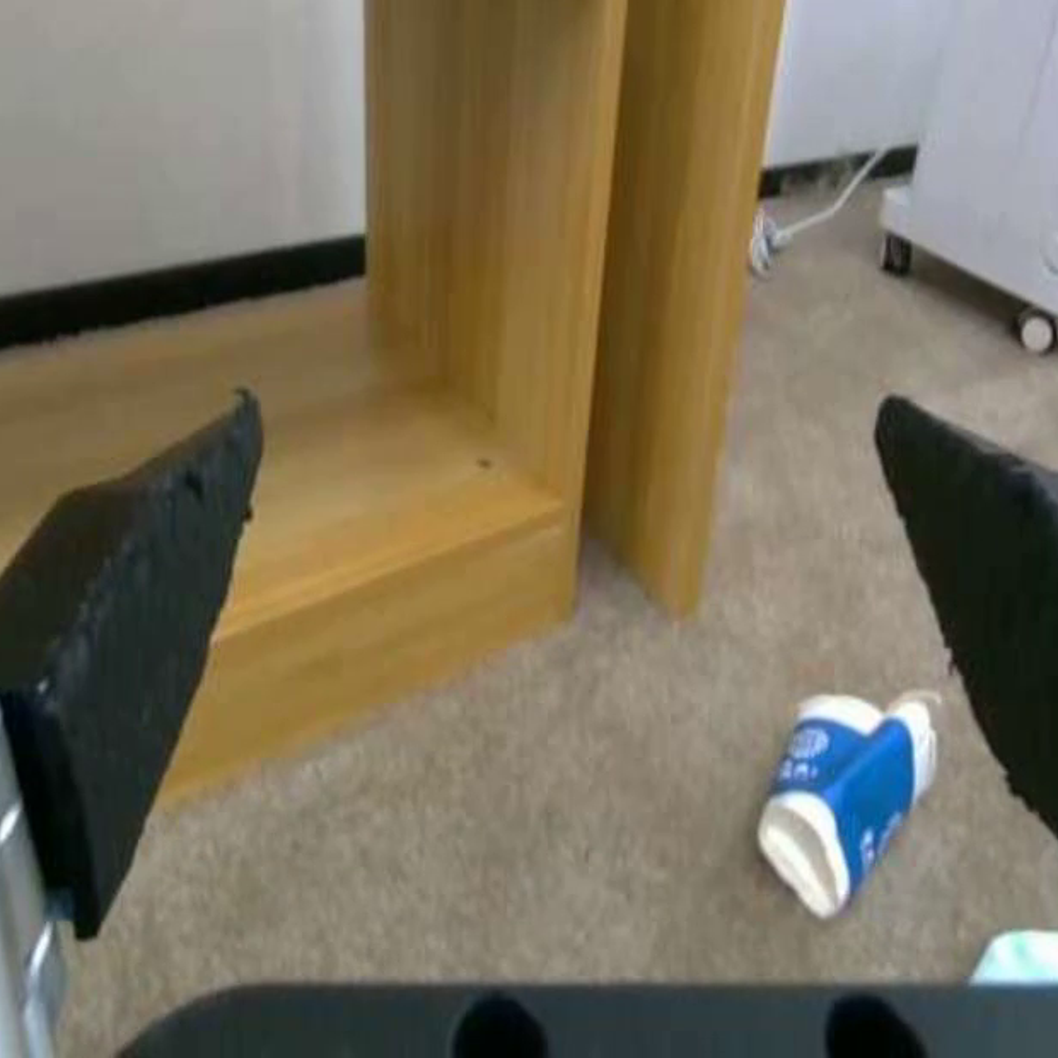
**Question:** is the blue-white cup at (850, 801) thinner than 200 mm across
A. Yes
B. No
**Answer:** A

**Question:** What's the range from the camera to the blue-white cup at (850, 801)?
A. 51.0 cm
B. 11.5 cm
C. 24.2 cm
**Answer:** A

